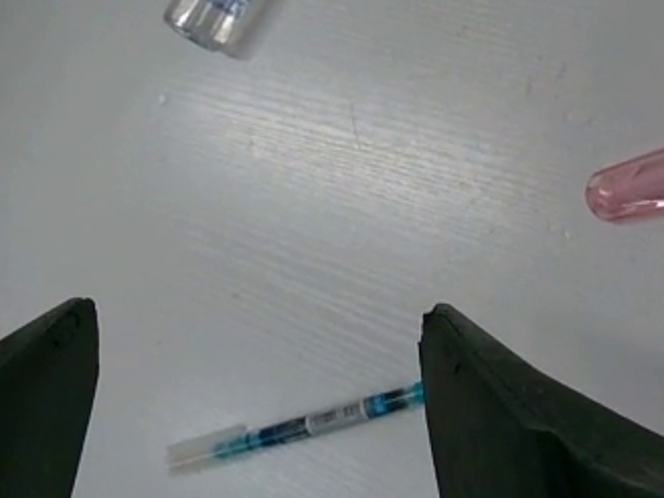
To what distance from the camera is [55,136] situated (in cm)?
43.0

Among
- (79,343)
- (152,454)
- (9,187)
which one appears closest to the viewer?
(79,343)

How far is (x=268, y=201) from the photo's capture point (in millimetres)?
379

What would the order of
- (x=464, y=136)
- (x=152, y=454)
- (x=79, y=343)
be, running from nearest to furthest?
(x=79, y=343), (x=464, y=136), (x=152, y=454)

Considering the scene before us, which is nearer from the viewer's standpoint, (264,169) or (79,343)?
(79,343)

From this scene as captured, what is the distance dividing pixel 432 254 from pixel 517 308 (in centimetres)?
4.2

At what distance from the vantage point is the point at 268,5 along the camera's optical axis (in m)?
0.378

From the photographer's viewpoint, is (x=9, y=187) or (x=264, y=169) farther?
(x=9, y=187)

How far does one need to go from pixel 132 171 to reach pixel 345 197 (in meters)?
0.121

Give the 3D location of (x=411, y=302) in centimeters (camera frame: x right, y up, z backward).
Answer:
(3.5, -2.3, -35.2)

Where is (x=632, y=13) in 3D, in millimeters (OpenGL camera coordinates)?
(118, 93, -315)

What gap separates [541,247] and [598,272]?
0.024 metres

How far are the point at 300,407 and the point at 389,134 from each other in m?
0.133

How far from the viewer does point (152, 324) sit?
15.96 inches

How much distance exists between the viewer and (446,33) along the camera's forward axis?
13.55 inches

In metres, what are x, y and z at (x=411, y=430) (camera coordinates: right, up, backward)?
(0.034, -0.079, -0.353)

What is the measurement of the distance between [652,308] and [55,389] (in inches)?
10.02

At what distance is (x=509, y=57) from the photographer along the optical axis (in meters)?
0.334

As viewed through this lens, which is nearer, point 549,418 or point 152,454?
point 549,418

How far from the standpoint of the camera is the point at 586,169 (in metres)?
0.324

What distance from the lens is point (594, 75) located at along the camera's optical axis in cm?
32.1

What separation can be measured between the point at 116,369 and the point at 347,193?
158 mm

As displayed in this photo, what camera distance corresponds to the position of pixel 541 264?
331 mm
